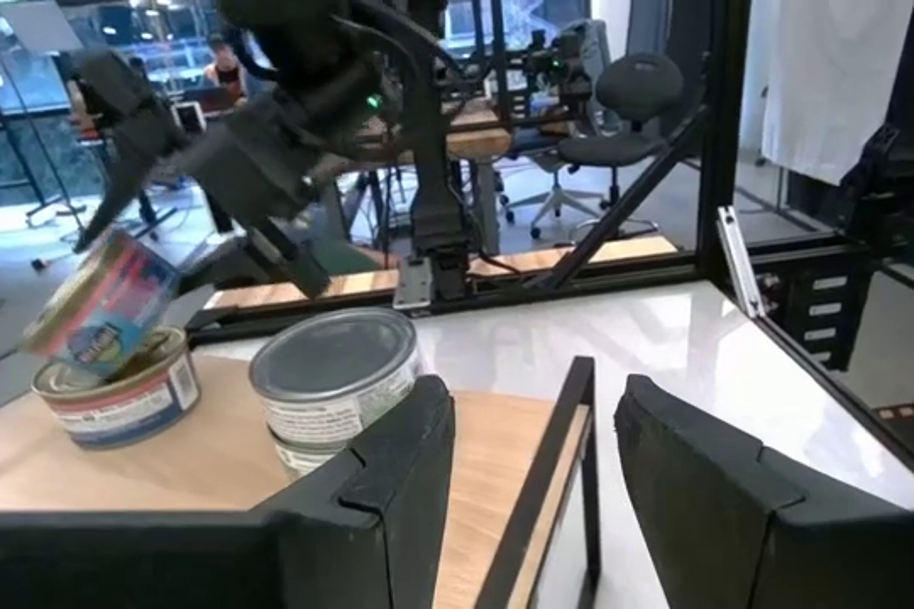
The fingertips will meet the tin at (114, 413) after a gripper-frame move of 22.9 centimeters to the left, 11.2 centimeters down and 18.5 centimeters forward.
